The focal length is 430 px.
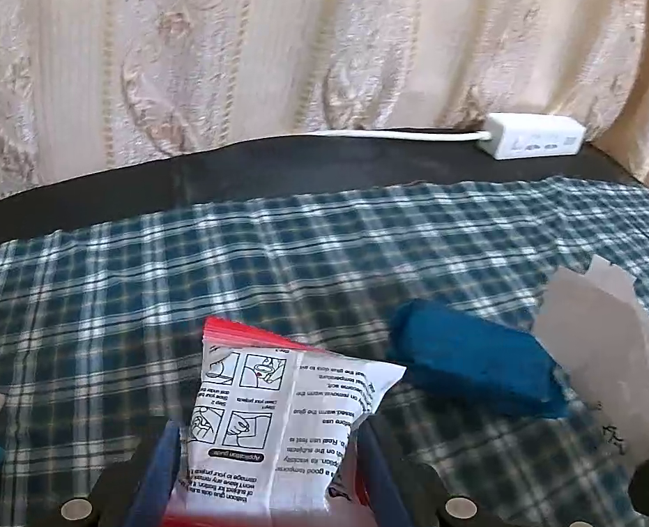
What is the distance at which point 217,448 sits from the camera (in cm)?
9.8

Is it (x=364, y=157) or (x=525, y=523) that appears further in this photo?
(x=364, y=157)

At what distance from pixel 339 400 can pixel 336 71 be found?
1.030 ft

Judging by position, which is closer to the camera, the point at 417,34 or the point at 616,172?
the point at 417,34

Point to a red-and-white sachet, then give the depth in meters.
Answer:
[284, 438], 0.100 meters

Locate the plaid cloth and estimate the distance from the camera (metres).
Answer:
(200, 284), 0.239 metres

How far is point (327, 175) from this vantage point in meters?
0.351

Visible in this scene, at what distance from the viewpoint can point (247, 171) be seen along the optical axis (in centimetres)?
34.4

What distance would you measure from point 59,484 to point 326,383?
13.0cm

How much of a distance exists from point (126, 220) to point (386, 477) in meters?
0.263

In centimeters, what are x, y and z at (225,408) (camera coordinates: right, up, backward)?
(-2.6, -3.8, -10.7)

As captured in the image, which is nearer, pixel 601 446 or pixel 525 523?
pixel 525 523

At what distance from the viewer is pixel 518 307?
25.5cm

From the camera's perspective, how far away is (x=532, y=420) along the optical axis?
19.1 cm

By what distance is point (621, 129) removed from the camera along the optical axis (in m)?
0.506

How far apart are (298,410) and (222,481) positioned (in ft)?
0.087

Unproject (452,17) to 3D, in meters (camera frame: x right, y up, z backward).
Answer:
(0.127, 0.235, -0.350)

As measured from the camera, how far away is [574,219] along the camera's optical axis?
0.357 m

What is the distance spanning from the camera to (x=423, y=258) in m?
0.279
